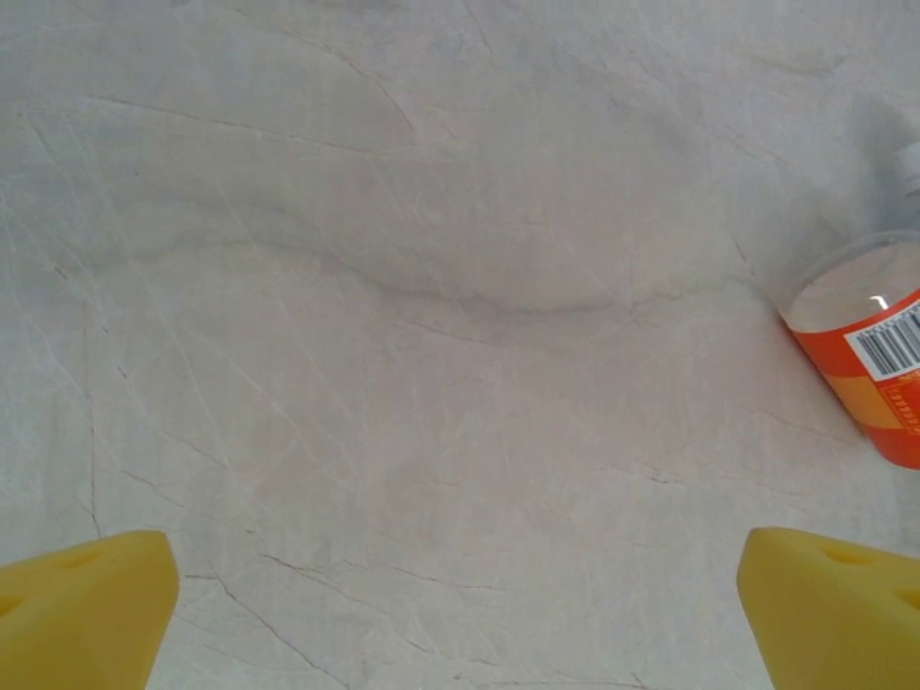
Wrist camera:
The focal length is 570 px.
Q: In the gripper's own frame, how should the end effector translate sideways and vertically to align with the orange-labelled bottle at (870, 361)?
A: 6.5 inches right and 1.1 inches down
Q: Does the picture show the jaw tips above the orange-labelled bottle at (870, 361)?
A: no
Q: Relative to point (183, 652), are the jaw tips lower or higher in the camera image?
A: higher
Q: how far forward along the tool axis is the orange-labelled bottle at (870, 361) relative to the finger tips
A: 5.0 inches
